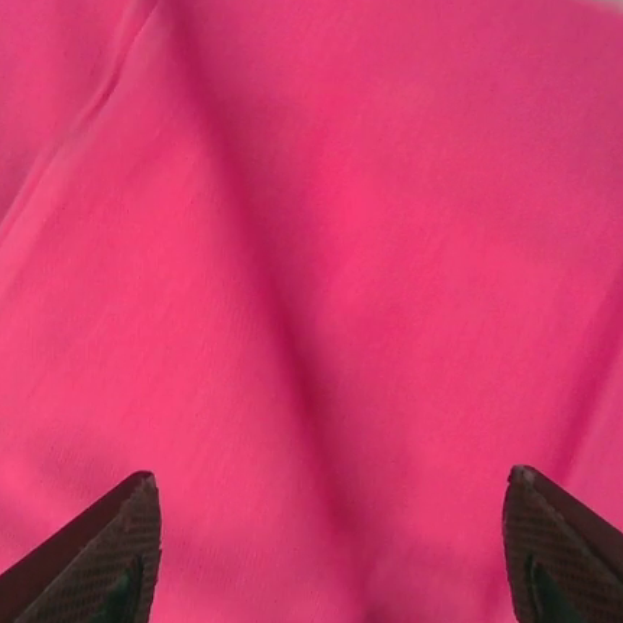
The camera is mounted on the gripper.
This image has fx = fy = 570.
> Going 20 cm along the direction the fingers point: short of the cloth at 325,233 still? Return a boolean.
false
